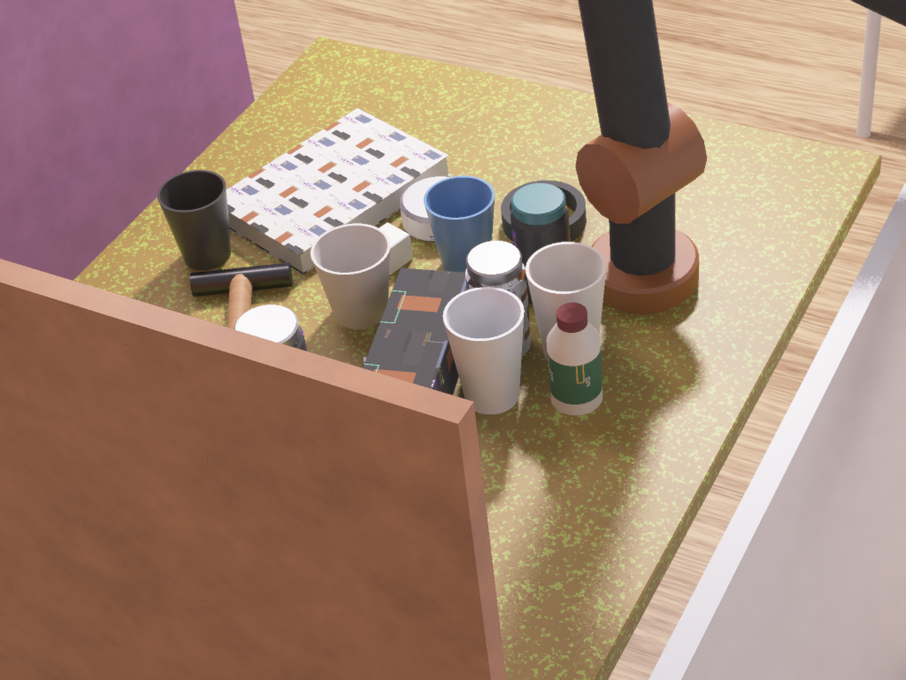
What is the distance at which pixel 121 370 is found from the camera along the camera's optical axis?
1108mm

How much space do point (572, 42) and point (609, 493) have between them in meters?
2.29

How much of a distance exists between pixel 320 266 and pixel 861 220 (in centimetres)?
170.1

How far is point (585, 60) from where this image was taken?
143.32 inches

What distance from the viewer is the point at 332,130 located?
2.00 meters

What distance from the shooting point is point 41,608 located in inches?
55.63

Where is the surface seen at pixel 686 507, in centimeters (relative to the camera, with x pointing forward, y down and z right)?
(154.3, 15.7, 21.8)

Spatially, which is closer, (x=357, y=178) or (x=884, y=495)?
(x=884, y=495)

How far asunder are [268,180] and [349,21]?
6.544 feet

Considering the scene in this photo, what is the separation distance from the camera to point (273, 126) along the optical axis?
2074 millimetres

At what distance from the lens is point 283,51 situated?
3.78 metres

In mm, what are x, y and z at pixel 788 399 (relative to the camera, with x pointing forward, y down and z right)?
(2808, 102, 571)

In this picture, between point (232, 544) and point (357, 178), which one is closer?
point (232, 544)

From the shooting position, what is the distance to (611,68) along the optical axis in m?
1.59

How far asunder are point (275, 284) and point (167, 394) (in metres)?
0.73

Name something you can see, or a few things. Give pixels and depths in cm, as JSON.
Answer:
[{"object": "cup", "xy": [358, 289], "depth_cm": 172.4}]

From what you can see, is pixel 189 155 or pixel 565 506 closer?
pixel 565 506

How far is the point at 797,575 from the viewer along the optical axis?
4.606 ft
